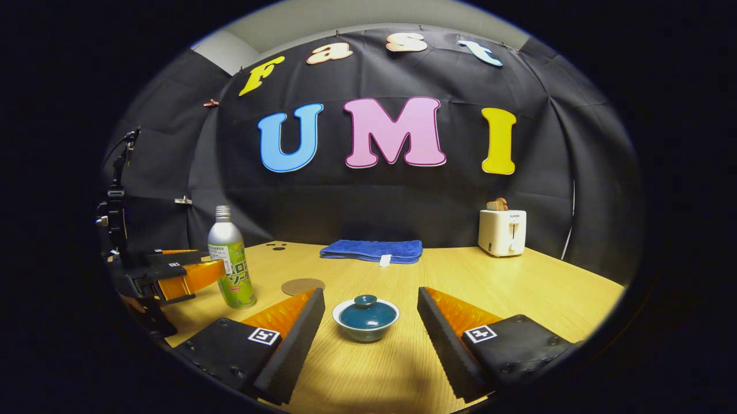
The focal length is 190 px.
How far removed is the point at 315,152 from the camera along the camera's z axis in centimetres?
68.6

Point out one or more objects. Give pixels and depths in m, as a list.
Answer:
- folded blue towel (372, 250): 0.642 m
- round brown coaster (303, 285): 0.363 m

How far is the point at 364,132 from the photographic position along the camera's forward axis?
2.108ft

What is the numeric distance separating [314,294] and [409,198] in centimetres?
61.3

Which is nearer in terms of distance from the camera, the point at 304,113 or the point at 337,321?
the point at 337,321

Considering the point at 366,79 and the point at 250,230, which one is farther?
the point at 250,230

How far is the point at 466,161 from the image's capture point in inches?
23.99

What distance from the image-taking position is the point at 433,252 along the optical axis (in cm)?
65.9

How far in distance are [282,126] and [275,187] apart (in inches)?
12.70

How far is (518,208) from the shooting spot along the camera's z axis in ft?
1.928

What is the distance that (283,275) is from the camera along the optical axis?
1.366ft

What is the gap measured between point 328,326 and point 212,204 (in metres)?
0.902

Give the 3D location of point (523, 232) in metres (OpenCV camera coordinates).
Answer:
(0.493, 0.073, 0.437)

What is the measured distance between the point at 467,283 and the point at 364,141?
24.61 inches

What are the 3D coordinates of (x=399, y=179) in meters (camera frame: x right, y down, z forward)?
(0.112, -0.141, 0.678)

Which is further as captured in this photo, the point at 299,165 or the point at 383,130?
the point at 299,165

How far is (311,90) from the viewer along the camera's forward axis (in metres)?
0.621

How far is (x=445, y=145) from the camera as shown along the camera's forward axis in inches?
23.90
